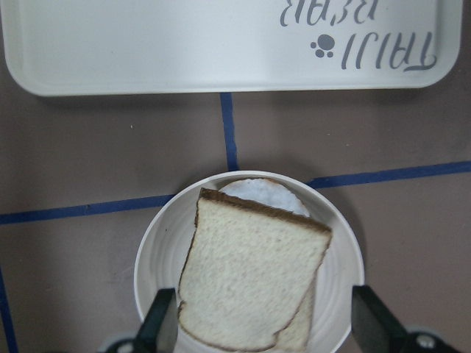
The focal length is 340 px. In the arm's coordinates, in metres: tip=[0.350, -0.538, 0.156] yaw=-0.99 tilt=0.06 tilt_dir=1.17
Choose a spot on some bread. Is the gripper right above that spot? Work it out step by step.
Bread: at (255, 255)
Going straight down, the gripper lands at: (257, 241)
Gap right in the picture ≈ -0.002 m
Gap up in the picture ≈ -0.012 m
Picture right, in the arm's axes = (cos(yaw), sin(yaw)) = (cos(-0.99), sin(-0.99)) = (0.549, -0.836)
Picture up, in the arm's axes = (-sin(yaw), cos(yaw)) = (0.836, 0.549)
Move = gap right · picture right + gap up · picture up = -0.002 · (0.549, -0.836) + (-0.012) · (0.836, 0.549) = (-0.011, -0.005) m
New position = tip + move = (0.350, -0.538) + (-0.011, -0.005) = (0.339, -0.543) m
Distance to move = √((-0.011)² + (-0.005)²) = 0.012 m
Lined up (within 0.02 m)? 0.012 < 0.02, so yes
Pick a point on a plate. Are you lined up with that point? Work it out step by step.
Plate: at (164, 246)
Going straight down, the gripper lands at: (257, 241)
Gap right in the picture ≈ -0.084 m
Gap up in the picture ≈ -0.013 m
Picture right, in the arm's axes = (cos(yaw), sin(yaw)) = (cos(-0.99), sin(-0.99)) = (0.549, -0.836)
Picture up, in the arm's axes = (-sin(yaw), cos(yaw)) = (0.836, 0.549)
Move = gap right · picture right + gap up · picture up = -0.084 · (0.549, -0.836) + (-0.013) · (0.836, 0.549) = (-0.057, 0.063) m
New position = tip + move = (0.350, -0.538) + (-0.057, 0.063) = (0.293, -0.475) m
Distance to move = √((-0.057)² + 0.063²) = 0.085 m
Lined up (within 0.02 m)? 0.085 ≥ 0.02, so no
